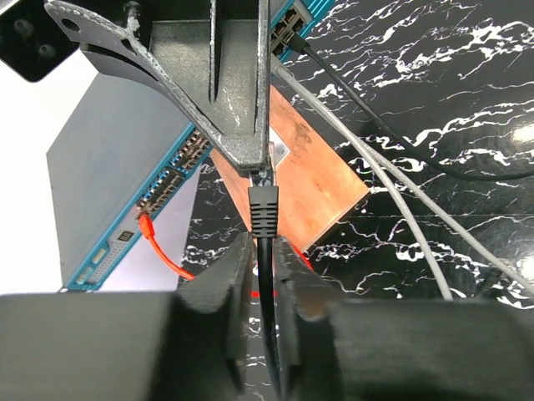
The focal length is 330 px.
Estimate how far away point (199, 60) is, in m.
0.147
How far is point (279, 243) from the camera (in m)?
0.131
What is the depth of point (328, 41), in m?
0.665
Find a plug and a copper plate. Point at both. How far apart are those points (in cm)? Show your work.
Plug: pixel (264, 207), depth ≈ 13.6 cm
Copper plate: pixel (321, 171), depth ≈ 56.8 cm
Gap in the image plane ≈ 11.1 cm
Depth gap = 56.8 - 13.6 = 43.2 cm
Distance = sqrt(gap in the image plane^2 + depth gap^2) = sqrt(11.1^2 + 43.2^2) = 44.6 cm
